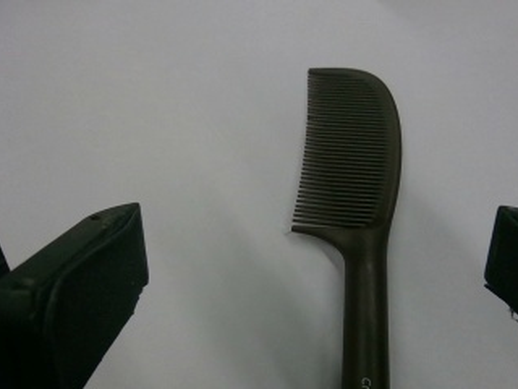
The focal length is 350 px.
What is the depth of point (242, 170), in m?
0.187
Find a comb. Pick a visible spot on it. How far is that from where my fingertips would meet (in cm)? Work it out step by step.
Where the fingertips would meet: at (313, 214), depth ≈ 11.2 cm
Comb: at (358, 170), depth ≈ 18.0 cm
Ahead = object depth − fingertip depth = 18.0 − 11.2 = 6.8 cm
Right of the fingertips ≈ 2.8 cm
Down from the fingertips ≈ -1.8 cm
Distance = √(ahead² + right² + down²) = √(6.8² + 2.8² + (-1.8)²) = 7.6 cm
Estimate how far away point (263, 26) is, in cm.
22.8
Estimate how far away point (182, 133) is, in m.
0.195
